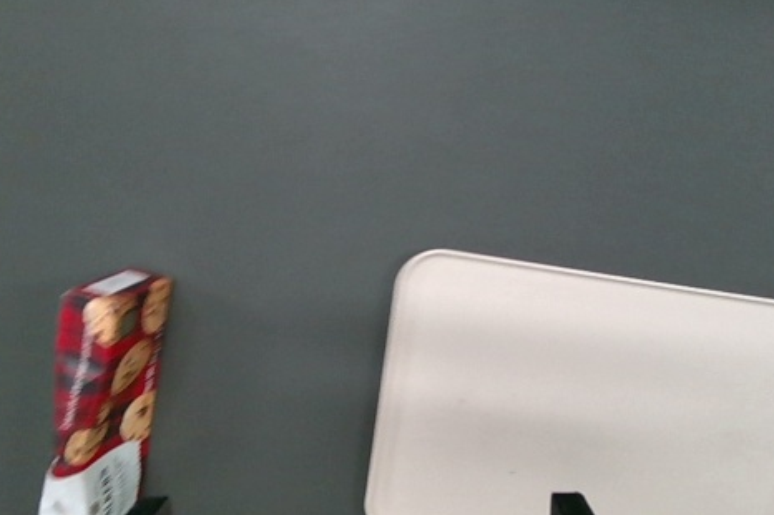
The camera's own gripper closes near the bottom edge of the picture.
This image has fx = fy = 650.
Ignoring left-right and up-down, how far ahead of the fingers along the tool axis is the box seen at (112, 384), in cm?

32.2

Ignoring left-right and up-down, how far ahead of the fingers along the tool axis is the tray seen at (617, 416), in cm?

36.8

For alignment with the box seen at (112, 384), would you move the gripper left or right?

left

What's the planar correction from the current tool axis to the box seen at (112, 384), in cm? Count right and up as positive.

(-21.1, -7.3)

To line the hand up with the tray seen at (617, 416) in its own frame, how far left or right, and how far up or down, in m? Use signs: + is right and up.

(+0.194, -0.116)

